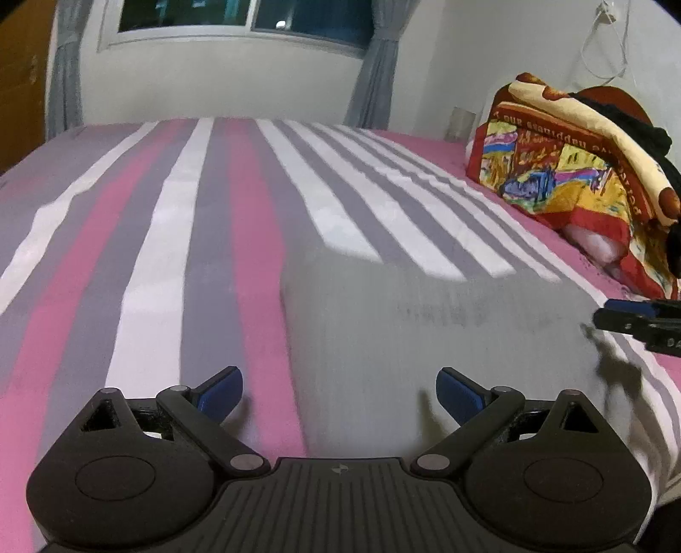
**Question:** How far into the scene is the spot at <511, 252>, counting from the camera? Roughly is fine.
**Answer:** ~487mm

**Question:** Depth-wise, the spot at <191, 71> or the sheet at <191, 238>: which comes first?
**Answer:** the sheet at <191, 238>

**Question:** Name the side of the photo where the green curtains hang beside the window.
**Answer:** The curtains are grey, and hang on both sides.

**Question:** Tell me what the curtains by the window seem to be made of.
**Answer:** Fabric

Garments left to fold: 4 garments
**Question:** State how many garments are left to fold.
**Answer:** There are 4 garments left to fold.

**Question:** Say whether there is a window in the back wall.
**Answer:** Yes, there is a window in the back wall.

